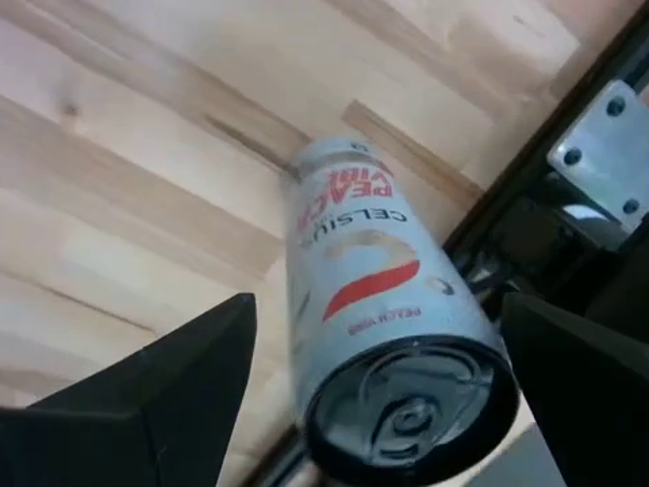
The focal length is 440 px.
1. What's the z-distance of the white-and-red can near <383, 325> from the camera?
100 mm
